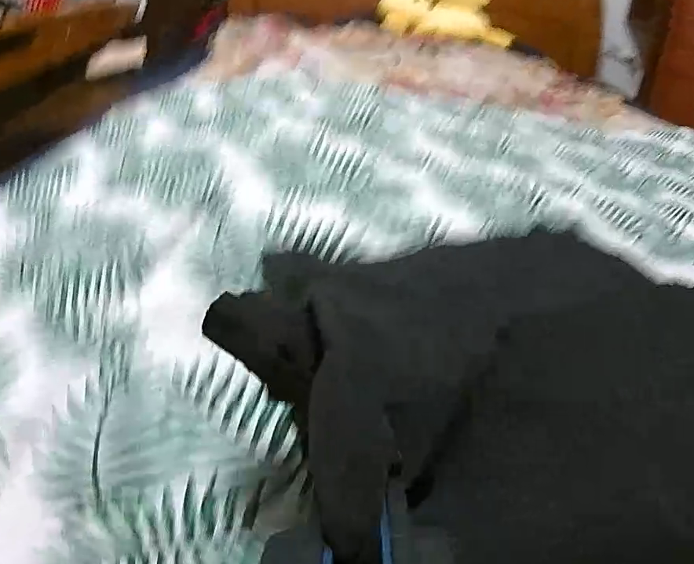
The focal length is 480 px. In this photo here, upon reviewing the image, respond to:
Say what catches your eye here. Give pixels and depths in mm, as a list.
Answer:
- black garment (569,399): 195 mm

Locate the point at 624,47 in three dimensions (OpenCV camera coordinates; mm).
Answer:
(1115, -1045, 1623)

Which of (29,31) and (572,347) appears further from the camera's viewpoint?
(29,31)

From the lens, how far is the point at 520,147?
684 mm

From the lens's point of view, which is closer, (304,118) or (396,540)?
(396,540)

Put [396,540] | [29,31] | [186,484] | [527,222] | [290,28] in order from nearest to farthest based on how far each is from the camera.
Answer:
1. [396,540]
2. [186,484]
3. [527,222]
4. [29,31]
5. [290,28]

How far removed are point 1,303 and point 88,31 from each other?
1446 millimetres

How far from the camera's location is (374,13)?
1499 mm

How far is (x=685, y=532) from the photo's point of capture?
137mm

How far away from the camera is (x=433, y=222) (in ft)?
1.412

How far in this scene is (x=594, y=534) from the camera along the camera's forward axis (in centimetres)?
13.9

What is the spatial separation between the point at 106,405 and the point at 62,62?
1.465 meters

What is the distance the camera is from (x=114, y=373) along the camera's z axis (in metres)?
0.240

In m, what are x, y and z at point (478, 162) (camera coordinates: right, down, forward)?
(0.162, -0.155, 0.586)

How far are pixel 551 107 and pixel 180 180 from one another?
2.948ft

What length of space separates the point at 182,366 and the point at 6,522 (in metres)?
0.126

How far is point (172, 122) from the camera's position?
0.654 metres

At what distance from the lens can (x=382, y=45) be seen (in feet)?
4.370
